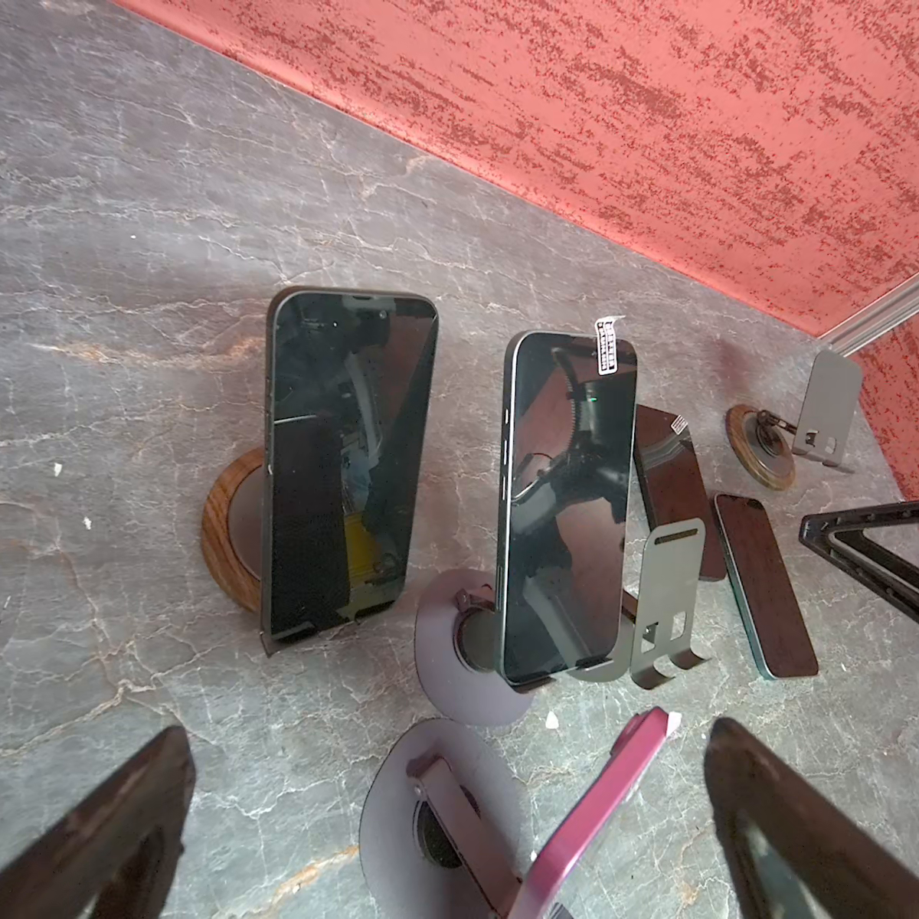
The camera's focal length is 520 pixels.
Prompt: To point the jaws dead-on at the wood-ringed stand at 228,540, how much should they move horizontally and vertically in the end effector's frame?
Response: Shift 10.9 centimeters left and 6.5 centimeters down.

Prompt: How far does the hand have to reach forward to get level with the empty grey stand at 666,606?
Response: 15.8 centimeters ahead.

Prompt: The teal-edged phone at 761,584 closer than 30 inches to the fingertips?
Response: Yes.

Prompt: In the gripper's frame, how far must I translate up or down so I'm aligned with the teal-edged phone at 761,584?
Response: The gripper should go 20.2 centimeters down.

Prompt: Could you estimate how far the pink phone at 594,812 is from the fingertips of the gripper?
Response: About 7.3 centimeters straight-line.

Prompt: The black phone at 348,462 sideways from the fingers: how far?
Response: 4.0 centimeters left, approximately.

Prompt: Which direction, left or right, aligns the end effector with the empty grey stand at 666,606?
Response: For the empty grey stand at 666,606, it's right.

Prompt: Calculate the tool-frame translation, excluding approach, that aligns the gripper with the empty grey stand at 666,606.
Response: Go 12.3 centimeters right and 11.0 centimeters down.

